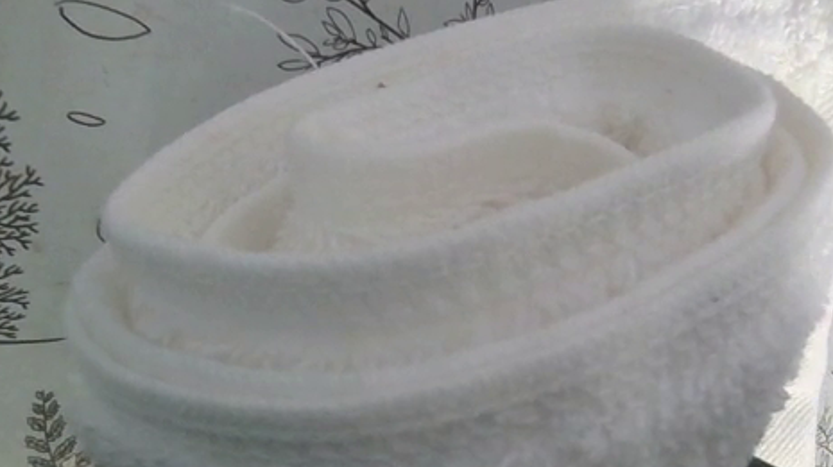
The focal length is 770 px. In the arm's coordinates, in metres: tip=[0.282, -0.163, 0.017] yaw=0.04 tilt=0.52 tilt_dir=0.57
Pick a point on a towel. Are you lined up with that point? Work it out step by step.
Towel: at (452, 296)
Where the gripper would land: (450, 405)
Gap right in the picture ≈ -0.014 m
Gap up in the picture ≈ 0.051 m
Picture right, in the arm's axes = (cos(yaw), sin(yaw)) = (cos(0.04), sin(0.04)) = (0.999, 0.040)
Picture up, in the arm's axes = (-sin(yaw), cos(yaw)) = (-0.040, 0.999)
Move = gap right × picture right + gap up × picture up = -0.014 × (0.999, 0.040) + 0.051 × (-0.040, 0.999) = (-0.016, 0.050) m
Target = tip + move = (0.282, -0.163) + (-0.016, 0.050) = (0.266, -0.113) m
Length of the move = √((-0.016)² + 0.050²) = 0.052 m
Lined up (within 0.02 m)? 0.052 ≥ 0.02, so no
